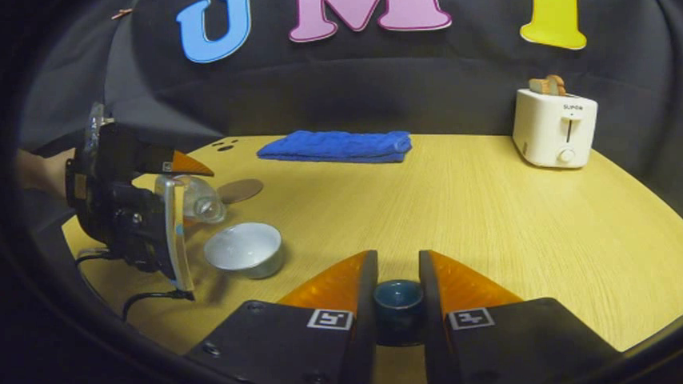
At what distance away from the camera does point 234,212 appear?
425 millimetres

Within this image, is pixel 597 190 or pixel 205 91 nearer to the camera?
pixel 597 190

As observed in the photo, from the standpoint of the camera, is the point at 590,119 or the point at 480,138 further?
the point at 480,138

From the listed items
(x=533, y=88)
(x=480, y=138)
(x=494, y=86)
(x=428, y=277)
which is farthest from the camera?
(x=480, y=138)

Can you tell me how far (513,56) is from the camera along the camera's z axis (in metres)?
0.41

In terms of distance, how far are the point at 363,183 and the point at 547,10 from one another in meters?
0.62

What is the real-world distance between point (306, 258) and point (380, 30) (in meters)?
0.55

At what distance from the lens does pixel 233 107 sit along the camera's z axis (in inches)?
29.30

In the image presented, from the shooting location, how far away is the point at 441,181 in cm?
42.1

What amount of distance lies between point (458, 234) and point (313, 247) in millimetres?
181

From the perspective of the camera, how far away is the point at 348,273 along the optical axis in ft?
0.39

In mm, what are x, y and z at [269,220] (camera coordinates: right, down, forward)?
(-115, 52, 393)

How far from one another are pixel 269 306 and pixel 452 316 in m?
0.06

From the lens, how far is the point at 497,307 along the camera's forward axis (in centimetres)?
6.8

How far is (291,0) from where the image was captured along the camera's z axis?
47.0 centimetres

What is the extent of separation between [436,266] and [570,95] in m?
0.57

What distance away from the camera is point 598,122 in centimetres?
40.2

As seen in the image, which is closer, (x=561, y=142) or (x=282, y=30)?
(x=561, y=142)

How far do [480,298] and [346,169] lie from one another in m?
0.46

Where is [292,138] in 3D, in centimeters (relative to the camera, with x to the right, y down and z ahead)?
(-14.3, -16.6, 70.3)

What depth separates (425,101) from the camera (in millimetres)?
569

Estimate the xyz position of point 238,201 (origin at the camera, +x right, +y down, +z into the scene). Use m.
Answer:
(-0.196, 0.024, 0.460)

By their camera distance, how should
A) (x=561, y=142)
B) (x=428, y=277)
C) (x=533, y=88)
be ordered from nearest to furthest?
1. (x=428, y=277)
2. (x=561, y=142)
3. (x=533, y=88)
